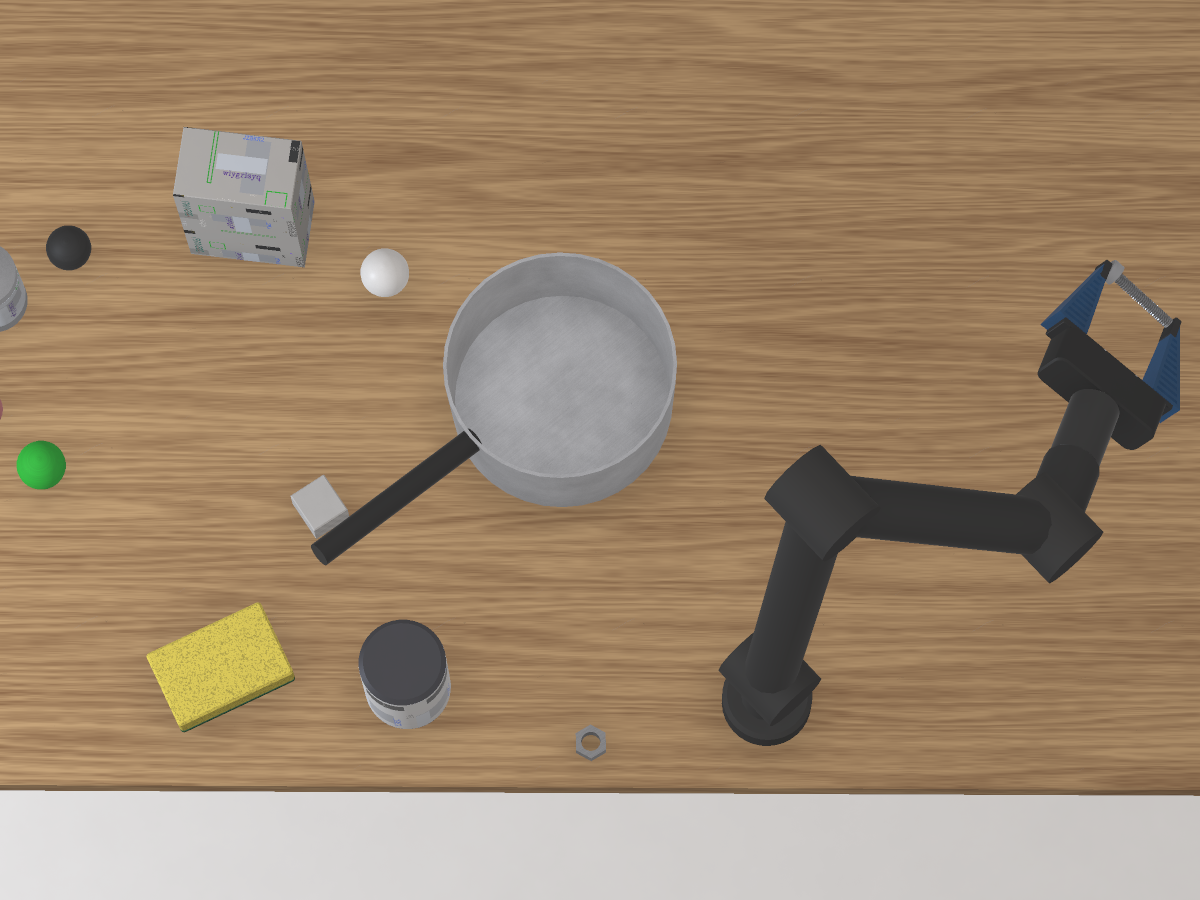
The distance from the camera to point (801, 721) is 4.16 metres.
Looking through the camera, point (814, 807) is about 4.81 metres away.
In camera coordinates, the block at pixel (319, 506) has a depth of 4.22 metres.
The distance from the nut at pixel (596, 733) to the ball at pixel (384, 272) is 0.45 metres.
